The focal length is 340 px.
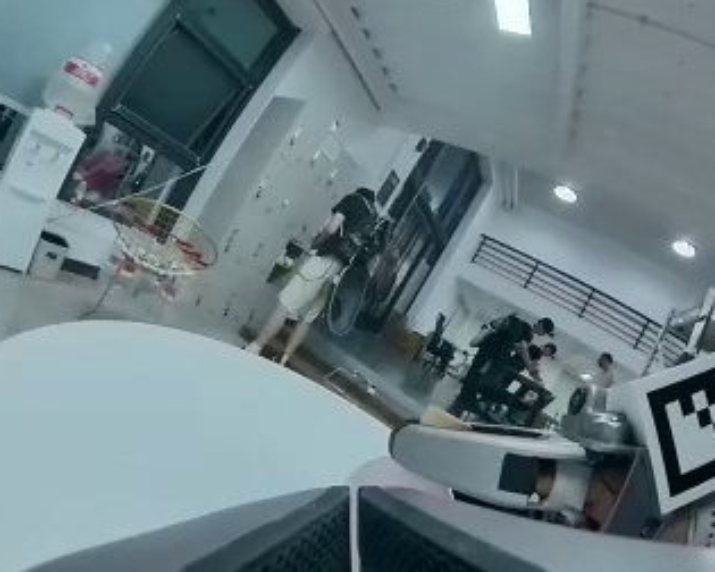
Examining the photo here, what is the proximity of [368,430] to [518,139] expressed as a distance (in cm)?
319.5

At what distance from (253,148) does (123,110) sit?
96.1 centimetres

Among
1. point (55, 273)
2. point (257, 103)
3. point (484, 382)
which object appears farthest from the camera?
point (484, 382)

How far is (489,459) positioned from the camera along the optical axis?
15.3 centimetres

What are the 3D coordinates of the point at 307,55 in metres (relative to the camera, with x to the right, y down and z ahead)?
(-0.406, -1.947, 2.634)

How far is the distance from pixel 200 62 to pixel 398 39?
164.1cm

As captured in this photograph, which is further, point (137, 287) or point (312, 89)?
point (312, 89)

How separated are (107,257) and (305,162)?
158.3cm

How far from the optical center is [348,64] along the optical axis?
300.7 centimetres

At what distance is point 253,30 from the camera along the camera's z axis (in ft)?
8.281

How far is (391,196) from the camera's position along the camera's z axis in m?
4.529

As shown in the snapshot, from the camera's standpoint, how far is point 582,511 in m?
0.135

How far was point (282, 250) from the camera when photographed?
2.821 meters

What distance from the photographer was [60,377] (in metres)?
0.192

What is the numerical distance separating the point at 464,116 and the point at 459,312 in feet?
9.976

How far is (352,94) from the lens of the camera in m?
3.228

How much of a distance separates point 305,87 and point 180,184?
134.1 cm

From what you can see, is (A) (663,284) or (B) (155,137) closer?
(B) (155,137)

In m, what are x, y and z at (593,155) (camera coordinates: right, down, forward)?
(1.973, -1.136, 2.526)

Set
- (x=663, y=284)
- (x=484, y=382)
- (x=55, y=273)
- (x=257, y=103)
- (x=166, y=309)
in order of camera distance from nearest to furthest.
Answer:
(x=55, y=273), (x=166, y=309), (x=257, y=103), (x=484, y=382), (x=663, y=284)

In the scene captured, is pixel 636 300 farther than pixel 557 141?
Yes

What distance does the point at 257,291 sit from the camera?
110.03 inches

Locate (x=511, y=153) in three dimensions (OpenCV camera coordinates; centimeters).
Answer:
(137.1, -120.7, 287.9)
